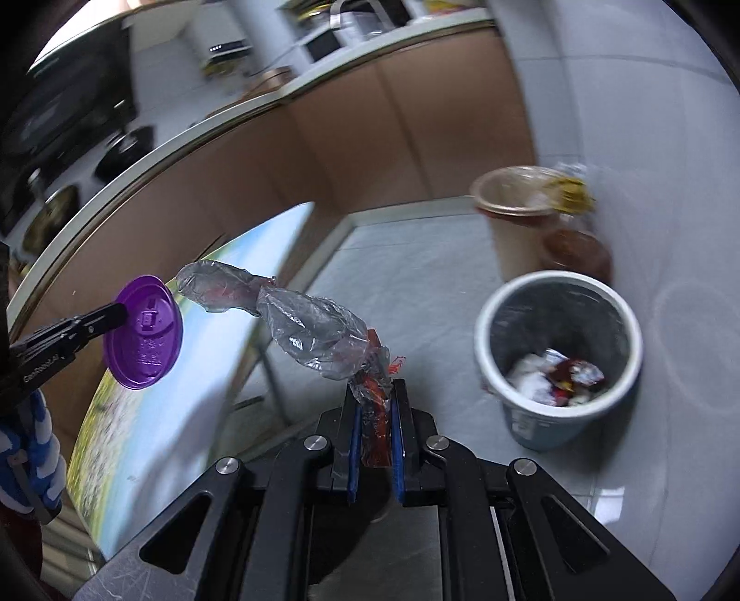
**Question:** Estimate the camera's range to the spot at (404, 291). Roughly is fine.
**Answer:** 37 inches

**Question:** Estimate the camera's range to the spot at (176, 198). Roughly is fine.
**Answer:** 26 inches

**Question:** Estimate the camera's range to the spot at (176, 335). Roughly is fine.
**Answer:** 6 inches

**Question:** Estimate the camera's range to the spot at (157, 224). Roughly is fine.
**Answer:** 25 inches

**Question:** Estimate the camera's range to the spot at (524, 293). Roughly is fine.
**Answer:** 17 inches

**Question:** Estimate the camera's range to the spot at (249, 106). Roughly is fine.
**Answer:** 31 inches

